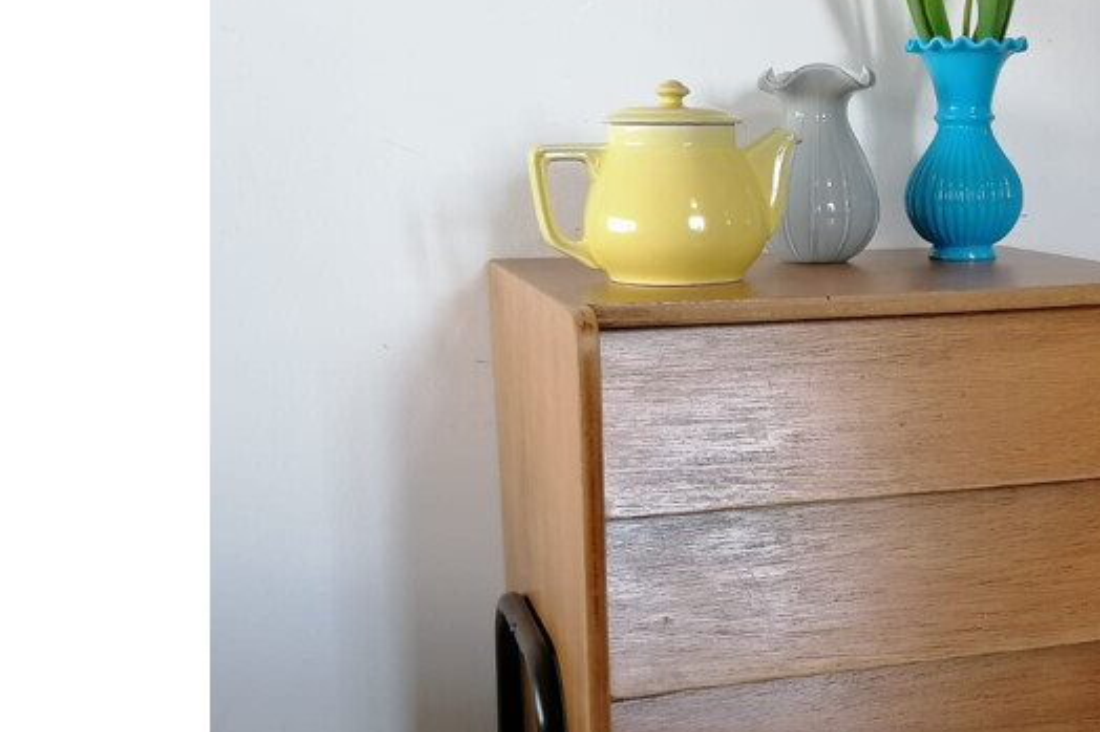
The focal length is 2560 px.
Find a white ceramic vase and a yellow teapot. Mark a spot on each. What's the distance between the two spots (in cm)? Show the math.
White ceramic vase: pixel (823, 166), depth: about 226.9 cm
Yellow teapot: pixel (670, 194), depth: about 204.4 cm
Offset across the image: about 13.1 cm
Depth offset = 226.9 - 204.4 = 22.5 cm
Distance = sqrt(offset across the image^2 + depth offset^2) = sqrt(13.1^2 + 22.5^2) = 26.0 cm
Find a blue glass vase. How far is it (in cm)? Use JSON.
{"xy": [964, 154], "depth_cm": 230.7}
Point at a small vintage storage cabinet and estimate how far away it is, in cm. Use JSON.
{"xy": [853, 636], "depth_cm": 207.6}
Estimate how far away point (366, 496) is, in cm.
237.4
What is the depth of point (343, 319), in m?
2.333
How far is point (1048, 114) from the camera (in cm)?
255.1
